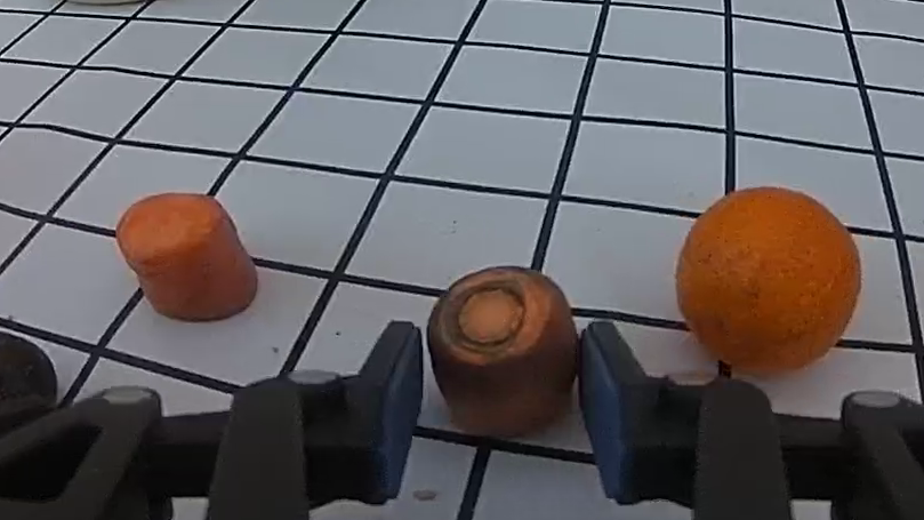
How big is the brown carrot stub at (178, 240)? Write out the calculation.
Actual size ≈ 3.2 cm
Edges: (156, 194), (216, 319)
Apparent size = √((216 − 156)² + (319 − 194)²) = 139 px
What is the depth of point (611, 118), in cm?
26.0
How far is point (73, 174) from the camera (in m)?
0.240
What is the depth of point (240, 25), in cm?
31.5
